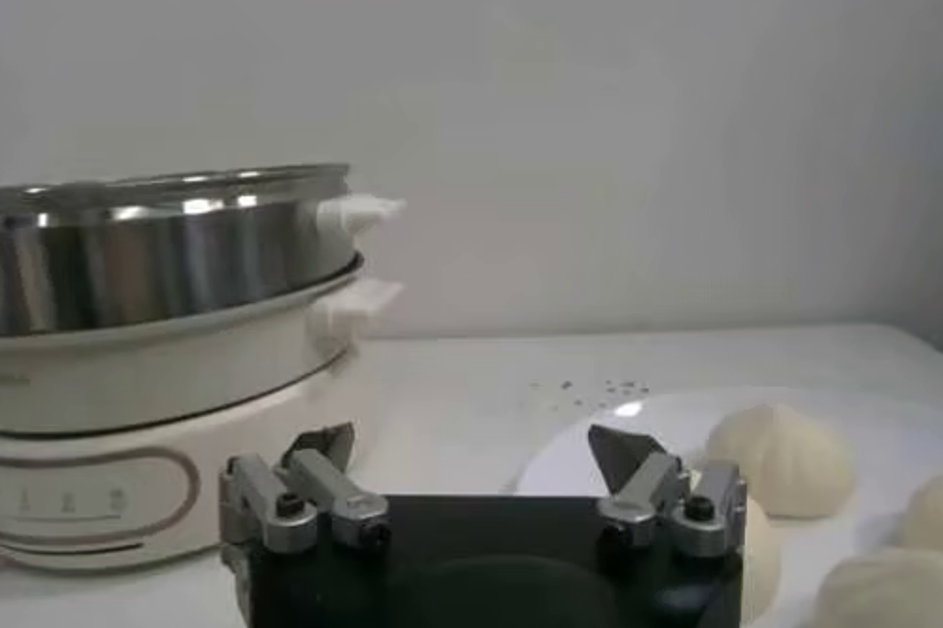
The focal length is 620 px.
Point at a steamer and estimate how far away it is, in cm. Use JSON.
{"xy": [138, 327], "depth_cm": 31.0}
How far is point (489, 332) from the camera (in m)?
0.757
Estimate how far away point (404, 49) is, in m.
0.685
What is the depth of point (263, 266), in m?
0.347
